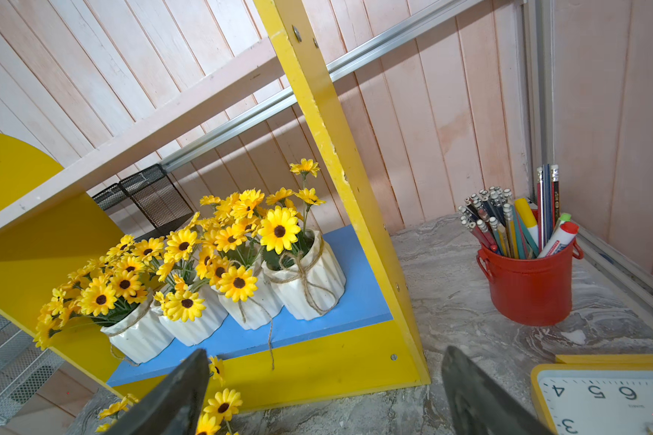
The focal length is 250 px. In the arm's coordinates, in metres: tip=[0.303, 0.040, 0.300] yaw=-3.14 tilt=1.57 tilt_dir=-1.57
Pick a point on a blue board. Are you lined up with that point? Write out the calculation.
Blue board: pixel (362, 309)
Where the gripper would land, going straight down: below the picture
Offset right in the picture ≈ -0.025 m
Offset up in the picture ≈ 0.164 m
Picture right, in the arm's axes = (cos(yaw), sin(yaw)) = (cos(-3.14), sin(-3.14)) = (-1.000, -0.002)
Picture up, in the arm's axes = (-sin(yaw), cos(yaw)) = (0.002, -1.000)
Move = offset right · picture right + offset up · picture up = -0.025 · (-1.000, -0.002) + 0.164 · (0.002, -1.000) = (0.025, -0.164) m
New position = tip + move = (0.303, 0.040) + (0.025, -0.164) = (0.328, -0.124) m
Distance to move = √(0.025² + (-0.164)²) = 0.166 m
Lined up (within 0.02 m)? 0.166 ≥ 0.02, so no
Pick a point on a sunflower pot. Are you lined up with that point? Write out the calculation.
Sunflower pot: pixel (310, 300)
Where the gripper would land, going straight down: below the picture
Offset right in the picture ≈ -0.077 m
Offset up in the picture ≈ 0.166 m
Picture right, in the arm's axes = (cos(yaw), sin(yaw)) = (cos(-3.14), sin(-3.14)) = (-1.000, -0.002)
Picture up, in the arm's axes = (-sin(yaw), cos(yaw)) = (0.002, -1.000)
Move = offset right · picture right + offset up · picture up = -0.077 · (-1.000, -0.002) + 0.166 · (0.002, -1.000) = (0.077, -0.166) m
New position = tip + move = (0.303, 0.040) + (0.077, -0.166) = (0.380, -0.126) m
Distance to move = √(0.077² + (-0.166)²) = 0.183 m
Lined up (within 0.02 m)? 0.183 ≥ 0.02, so no
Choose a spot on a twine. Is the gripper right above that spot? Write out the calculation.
Twine: pixel (303, 270)
Where the gripper would land, going straight down: below the picture
Offset right in the picture ≈ -0.067 m
Offset up in the picture ≈ 0.170 m
Picture right, in the arm's axes = (cos(yaw), sin(yaw)) = (cos(-3.14), sin(-3.14)) = (-1.000, -0.002)
Picture up, in the arm's axes = (-sin(yaw), cos(yaw)) = (0.002, -1.000)
Move = offset right · picture right + offset up · picture up = -0.067 · (-1.000, -0.002) + 0.170 · (0.002, -1.000) = (0.067, -0.170) m
New position = tip + move = (0.303, 0.040) + (0.067, -0.170) = (0.370, -0.130) m
Distance to move = √(0.067² + (-0.170)²) = 0.183 m
Lined up (within 0.02 m)? 0.183 ≥ 0.02, so no
